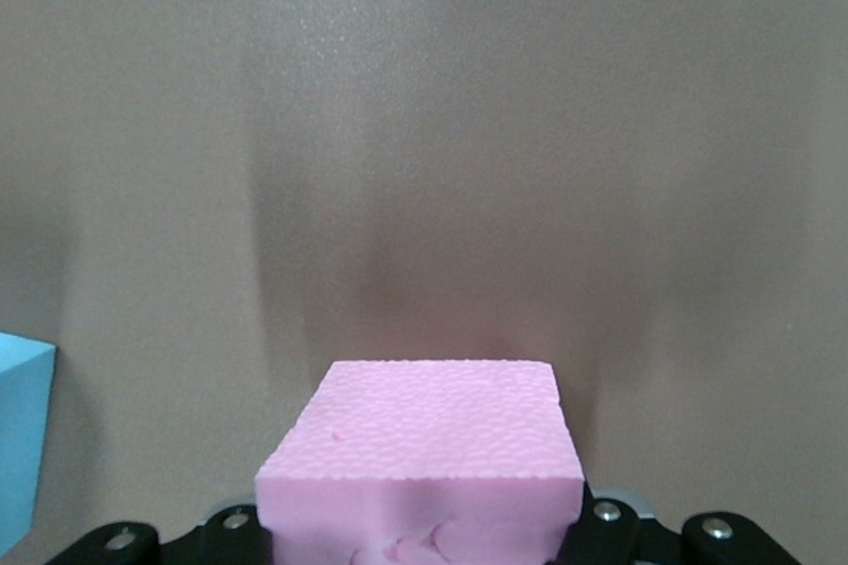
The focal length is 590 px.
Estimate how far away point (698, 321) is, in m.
0.160
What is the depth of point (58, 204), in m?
0.156
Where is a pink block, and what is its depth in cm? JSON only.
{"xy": [423, 483], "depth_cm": 10.2}
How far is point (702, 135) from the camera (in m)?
0.151
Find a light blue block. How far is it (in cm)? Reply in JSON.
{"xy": [18, 362], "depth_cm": 14.9}
